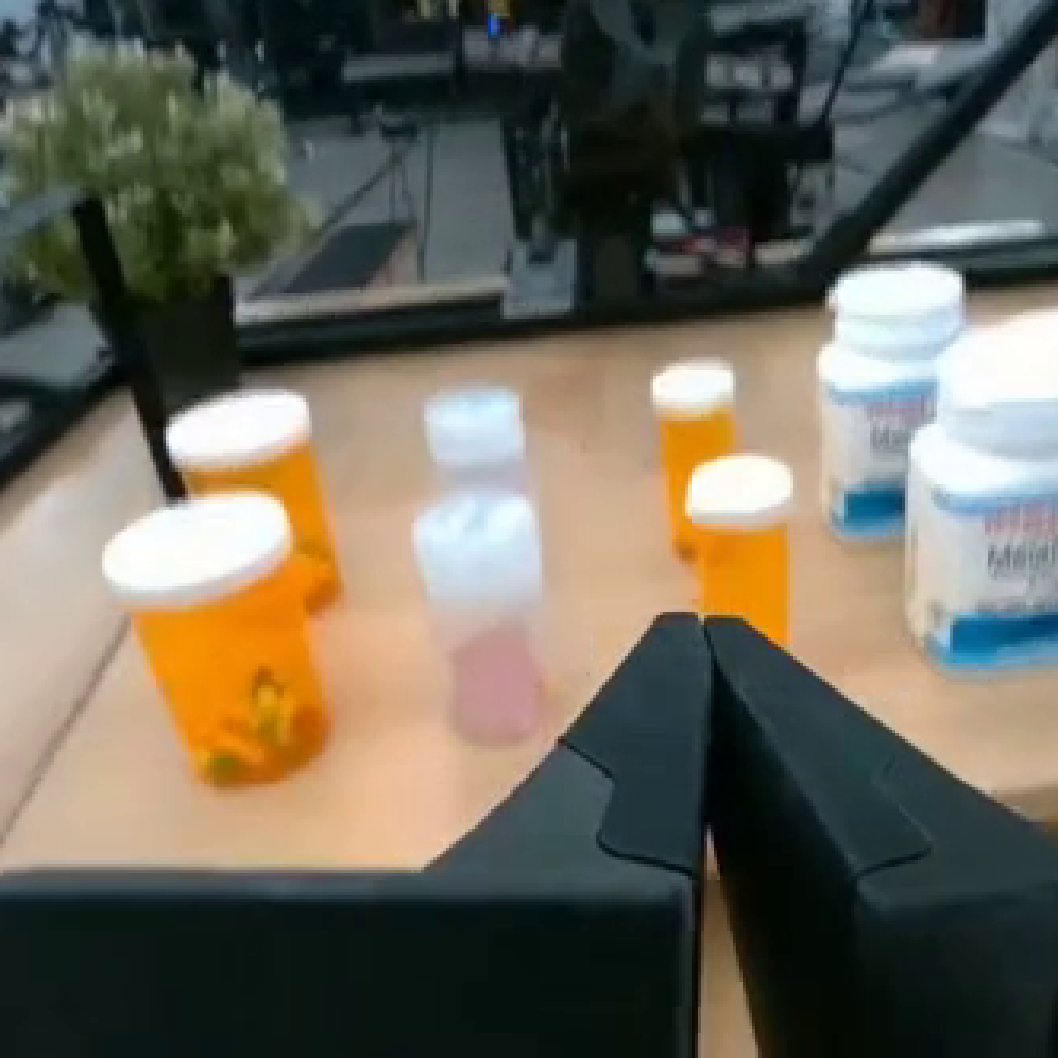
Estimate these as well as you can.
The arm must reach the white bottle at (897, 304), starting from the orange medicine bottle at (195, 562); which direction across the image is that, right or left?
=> right
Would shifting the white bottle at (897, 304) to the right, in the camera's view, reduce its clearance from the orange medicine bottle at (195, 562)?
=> no
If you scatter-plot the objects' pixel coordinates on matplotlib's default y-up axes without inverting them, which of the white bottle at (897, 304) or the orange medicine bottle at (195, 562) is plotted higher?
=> the orange medicine bottle
